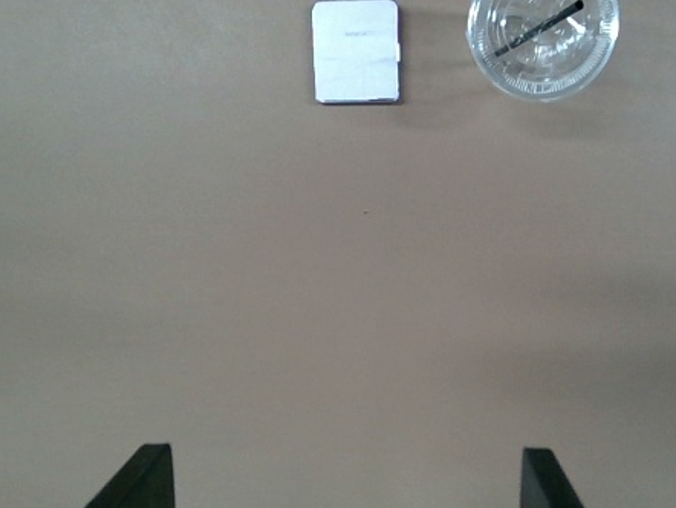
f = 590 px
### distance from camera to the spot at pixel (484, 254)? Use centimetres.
55.6 centimeters, roughly.

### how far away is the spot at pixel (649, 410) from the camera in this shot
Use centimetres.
56.5 centimeters from the camera.

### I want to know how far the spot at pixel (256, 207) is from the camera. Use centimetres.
Depth: 57.7 centimeters.

